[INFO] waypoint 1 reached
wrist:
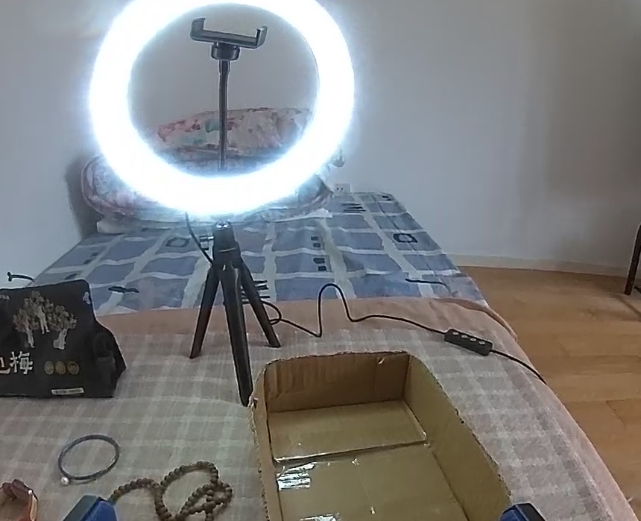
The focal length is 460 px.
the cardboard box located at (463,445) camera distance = 35.5 centimeters
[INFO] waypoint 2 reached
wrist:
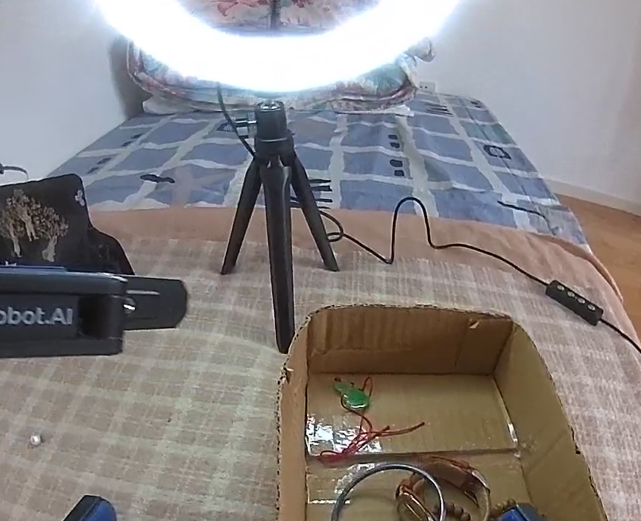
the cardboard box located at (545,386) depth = 27.4 centimeters
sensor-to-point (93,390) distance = 33.4 centimeters
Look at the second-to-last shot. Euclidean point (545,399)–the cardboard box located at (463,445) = 20.6 centimeters
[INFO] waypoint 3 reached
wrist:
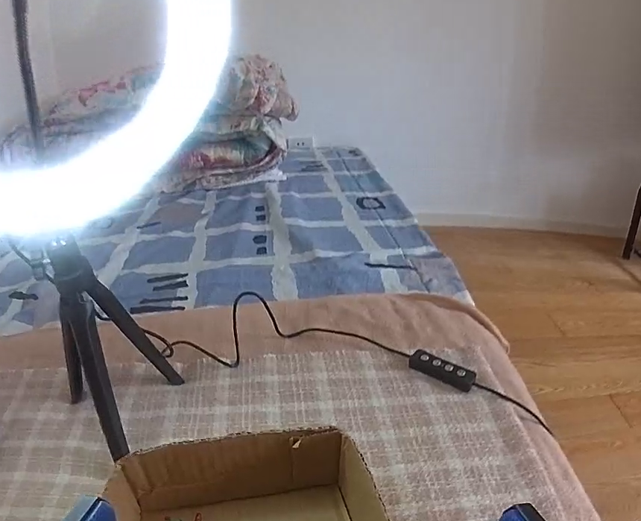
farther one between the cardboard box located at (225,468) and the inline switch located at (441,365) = the inline switch
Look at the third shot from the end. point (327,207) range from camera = 150.8 centimeters
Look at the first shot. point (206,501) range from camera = 35.1 centimeters
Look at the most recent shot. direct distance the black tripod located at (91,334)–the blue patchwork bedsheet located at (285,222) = 57.8 centimeters
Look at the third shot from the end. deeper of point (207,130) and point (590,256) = point (590,256)
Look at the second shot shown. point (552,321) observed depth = 42.6 centimeters
